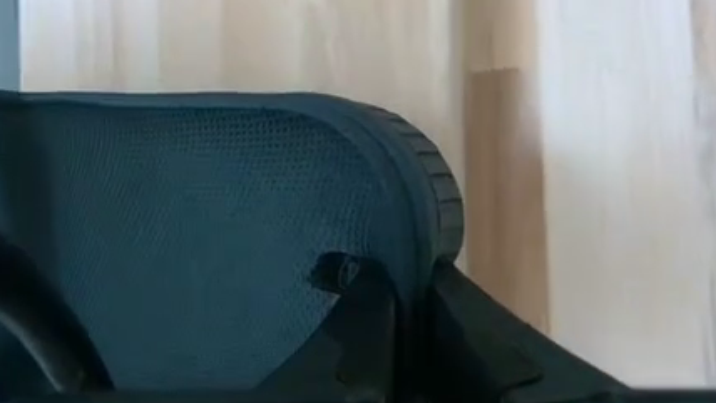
Is it more than 60 cm from the camera to the spot at pixel (x=4, y=49)?
Answer: Yep
How far does the spot at pixel (x=549, y=365) lie from the point of view of this shot? (in centimetres)
Answer: Roughly 6.4 cm
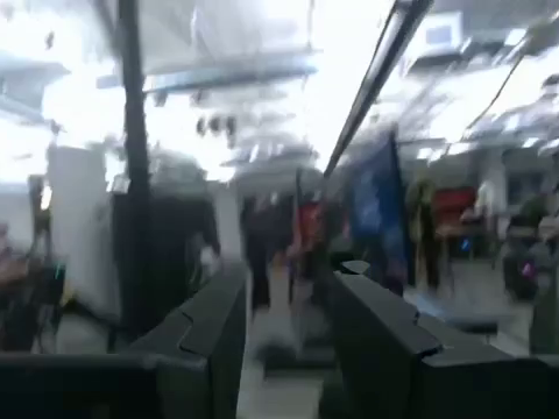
Is it more than 4 cm from the camera to the spot at pixel (x=369, y=312)?
Answer: Yep
How far does the spot at pixel (x=337, y=386) lie from the point of view of this shot? (in centimetres)
Answer: Roughly 76.9 cm
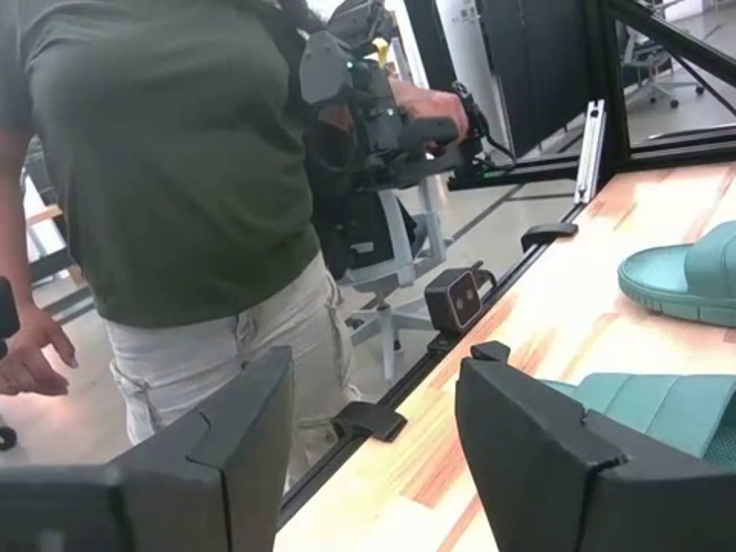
Is it more than 27 cm from the camera to the spot at pixel (x=733, y=78)?
Answer: Yep
How far does the spot at pixel (x=250, y=230) lie from the point of view of this shot? (in centimetres)
Answer: Roughly 53.8 cm
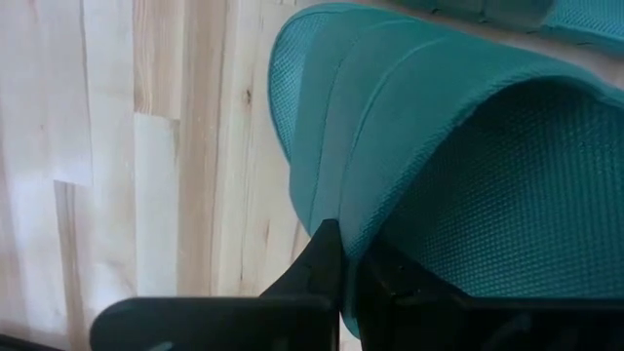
Is it more than 60 cm from the camera to the spot at pixel (x=282, y=180)?
Answer: Nope
How far does the spot at pixel (x=218, y=268) lie from the point of view of this shot? (in centimetres)
Answer: Roughly 30.0 cm
